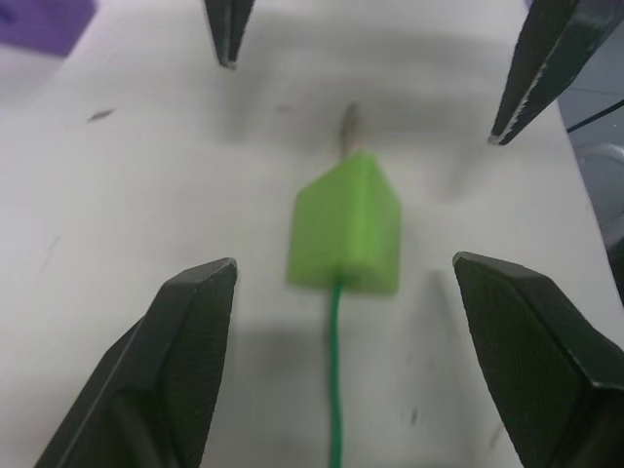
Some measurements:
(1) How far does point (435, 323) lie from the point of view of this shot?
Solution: Roughly 11.0 centimeters from the viewpoint.
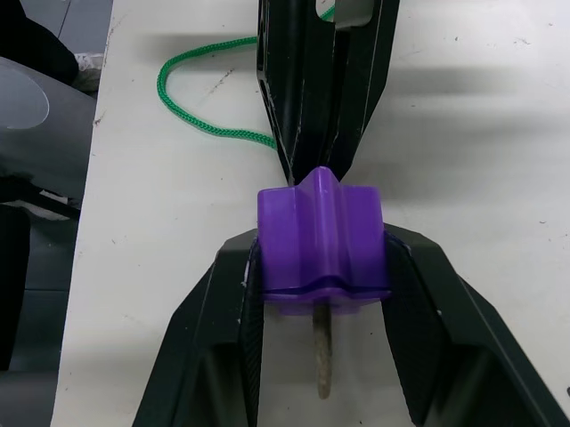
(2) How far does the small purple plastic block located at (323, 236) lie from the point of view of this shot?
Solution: Roughly 7.7 centimeters from the viewpoint.
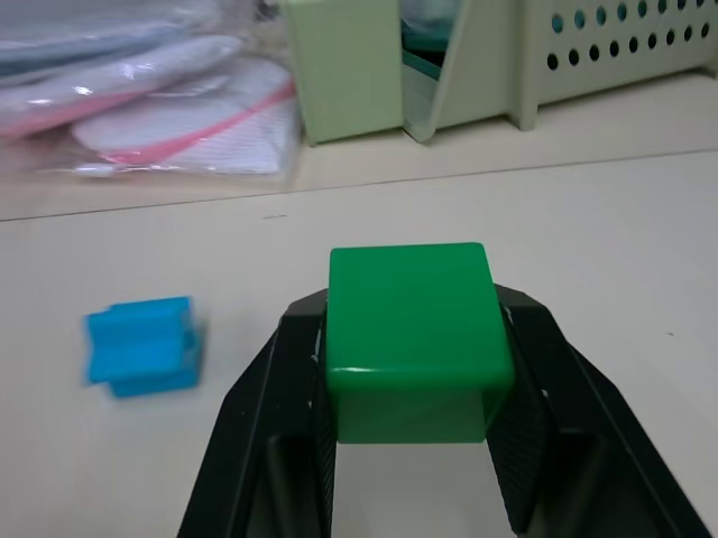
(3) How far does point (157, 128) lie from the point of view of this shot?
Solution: Roughly 30.7 centimeters from the viewpoint.
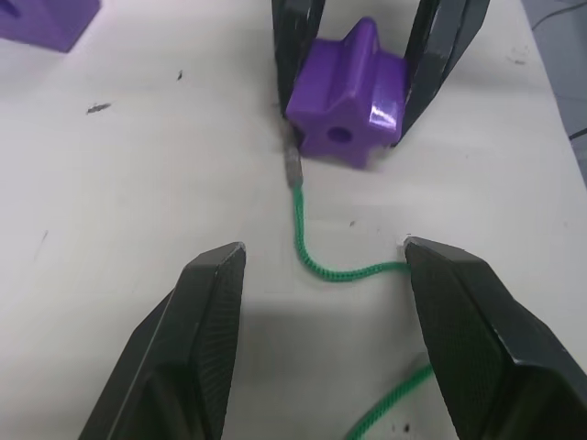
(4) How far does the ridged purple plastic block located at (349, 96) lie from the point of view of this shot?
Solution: Roughly 9.4 centimeters from the viewpoint.
